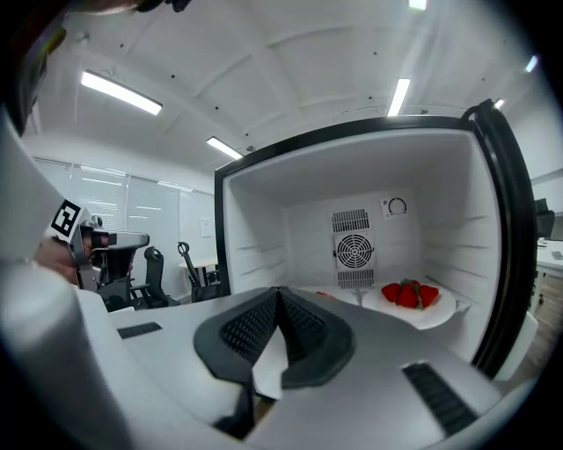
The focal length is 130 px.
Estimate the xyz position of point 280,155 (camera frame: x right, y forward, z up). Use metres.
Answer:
(-0.002, 0.163, 0.089)

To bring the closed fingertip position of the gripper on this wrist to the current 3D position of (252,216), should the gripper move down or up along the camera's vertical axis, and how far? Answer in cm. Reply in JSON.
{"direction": "up", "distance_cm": 6.4}

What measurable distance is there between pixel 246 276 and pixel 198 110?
10.561 ft

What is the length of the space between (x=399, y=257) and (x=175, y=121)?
145.19 inches

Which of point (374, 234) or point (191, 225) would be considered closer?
point (374, 234)

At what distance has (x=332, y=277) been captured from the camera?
31.7 centimetres

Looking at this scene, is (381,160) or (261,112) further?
(261,112)

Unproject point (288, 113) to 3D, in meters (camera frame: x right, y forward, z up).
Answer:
(0.167, 2.487, 2.443)

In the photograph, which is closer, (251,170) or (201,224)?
(251,170)

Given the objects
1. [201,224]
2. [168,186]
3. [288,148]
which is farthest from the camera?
[201,224]

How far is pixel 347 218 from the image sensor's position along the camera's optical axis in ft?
1.018

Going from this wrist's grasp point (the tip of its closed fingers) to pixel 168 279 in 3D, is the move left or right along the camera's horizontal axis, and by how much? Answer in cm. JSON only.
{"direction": "left", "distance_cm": 217.8}

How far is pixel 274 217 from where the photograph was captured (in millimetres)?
309

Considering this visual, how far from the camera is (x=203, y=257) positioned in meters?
2.863

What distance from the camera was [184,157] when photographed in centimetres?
259.9

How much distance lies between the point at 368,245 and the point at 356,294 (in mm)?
122

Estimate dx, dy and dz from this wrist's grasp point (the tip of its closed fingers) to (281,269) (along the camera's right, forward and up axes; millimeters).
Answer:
(6, 208, -61)

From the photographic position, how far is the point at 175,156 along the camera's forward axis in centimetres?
238.9

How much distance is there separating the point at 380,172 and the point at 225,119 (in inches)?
135.23

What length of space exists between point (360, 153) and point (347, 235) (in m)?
0.206

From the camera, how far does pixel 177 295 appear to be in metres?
2.075

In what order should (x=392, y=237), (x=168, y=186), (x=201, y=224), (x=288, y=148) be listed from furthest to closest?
1. (x=201, y=224)
2. (x=168, y=186)
3. (x=392, y=237)
4. (x=288, y=148)

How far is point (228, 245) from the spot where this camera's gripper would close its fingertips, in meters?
0.110

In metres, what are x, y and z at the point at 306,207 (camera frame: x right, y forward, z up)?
(0.067, 0.351, 0.040)

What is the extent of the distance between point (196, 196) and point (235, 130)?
188.3 cm

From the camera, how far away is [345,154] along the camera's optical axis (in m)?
0.158

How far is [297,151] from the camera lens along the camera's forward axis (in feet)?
0.510
